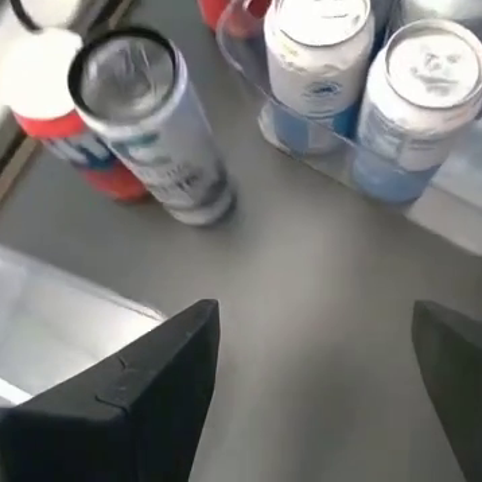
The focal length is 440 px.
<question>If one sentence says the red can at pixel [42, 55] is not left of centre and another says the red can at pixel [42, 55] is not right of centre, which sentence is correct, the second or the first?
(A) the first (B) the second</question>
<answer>B</answer>
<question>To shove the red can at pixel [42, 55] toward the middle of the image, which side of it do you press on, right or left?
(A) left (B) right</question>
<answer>A</answer>
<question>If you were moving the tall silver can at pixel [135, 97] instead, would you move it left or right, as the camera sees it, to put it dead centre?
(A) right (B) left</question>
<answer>A</answer>
